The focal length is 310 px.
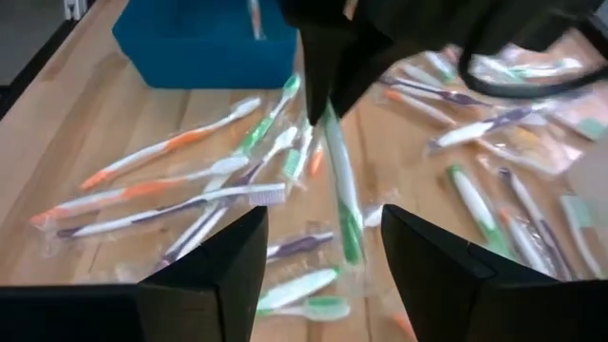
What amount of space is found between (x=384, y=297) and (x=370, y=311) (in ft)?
0.047

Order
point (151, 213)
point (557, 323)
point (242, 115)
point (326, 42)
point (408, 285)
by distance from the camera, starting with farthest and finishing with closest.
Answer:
point (242, 115) → point (151, 213) → point (326, 42) → point (408, 285) → point (557, 323)

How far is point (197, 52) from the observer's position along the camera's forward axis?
0.309m

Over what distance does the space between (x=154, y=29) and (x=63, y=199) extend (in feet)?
0.739

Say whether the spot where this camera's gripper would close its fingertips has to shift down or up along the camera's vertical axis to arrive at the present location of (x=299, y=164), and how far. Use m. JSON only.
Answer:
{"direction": "up", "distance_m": 0.022}

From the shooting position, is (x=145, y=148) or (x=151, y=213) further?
(x=145, y=148)

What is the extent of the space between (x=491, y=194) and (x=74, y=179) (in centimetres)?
37.8

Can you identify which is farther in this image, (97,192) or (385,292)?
(97,192)

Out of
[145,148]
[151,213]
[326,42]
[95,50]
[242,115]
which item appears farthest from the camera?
[95,50]

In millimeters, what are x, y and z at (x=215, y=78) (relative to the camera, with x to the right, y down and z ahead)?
(-95, -98, 339)

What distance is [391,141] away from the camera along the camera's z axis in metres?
0.314

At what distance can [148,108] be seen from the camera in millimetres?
332

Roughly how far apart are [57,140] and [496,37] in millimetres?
370

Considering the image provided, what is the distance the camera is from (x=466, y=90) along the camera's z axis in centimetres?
34.6

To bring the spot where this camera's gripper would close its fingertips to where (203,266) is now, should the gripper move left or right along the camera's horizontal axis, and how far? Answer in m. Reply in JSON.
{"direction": "left", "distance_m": 0.031}

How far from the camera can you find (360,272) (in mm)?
237

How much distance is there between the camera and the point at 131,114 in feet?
1.073

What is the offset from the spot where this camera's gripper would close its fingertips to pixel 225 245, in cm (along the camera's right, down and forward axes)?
(-2.9, 0.0, -3.5)

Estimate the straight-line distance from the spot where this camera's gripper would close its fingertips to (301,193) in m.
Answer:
0.167

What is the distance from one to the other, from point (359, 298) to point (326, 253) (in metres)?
0.041

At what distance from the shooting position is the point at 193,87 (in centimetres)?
35.0

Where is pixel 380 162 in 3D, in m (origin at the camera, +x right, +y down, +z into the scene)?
(0.076, -0.005, 0.298)

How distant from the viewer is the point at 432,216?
267mm

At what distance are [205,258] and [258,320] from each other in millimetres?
172

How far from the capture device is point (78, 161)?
28.9 cm

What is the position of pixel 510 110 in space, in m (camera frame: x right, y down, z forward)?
(0.218, -0.060, 0.320)
